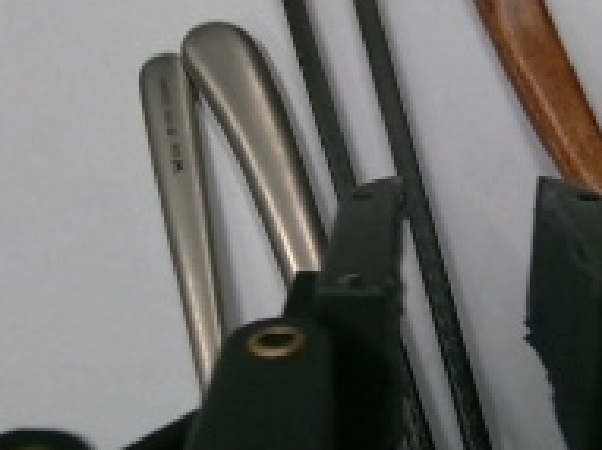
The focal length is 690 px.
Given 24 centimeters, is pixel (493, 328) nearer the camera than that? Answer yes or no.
Yes.
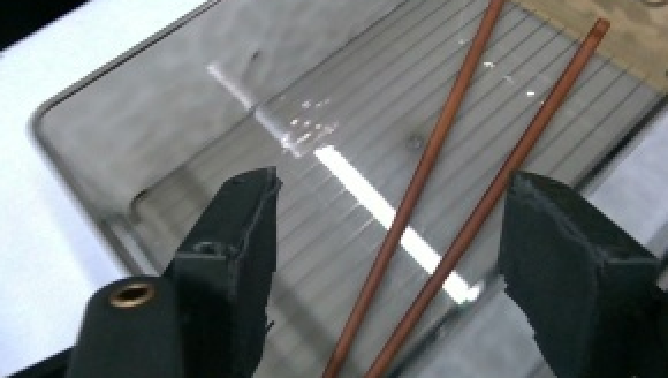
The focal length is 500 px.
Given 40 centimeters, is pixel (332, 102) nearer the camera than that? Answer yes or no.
Yes.
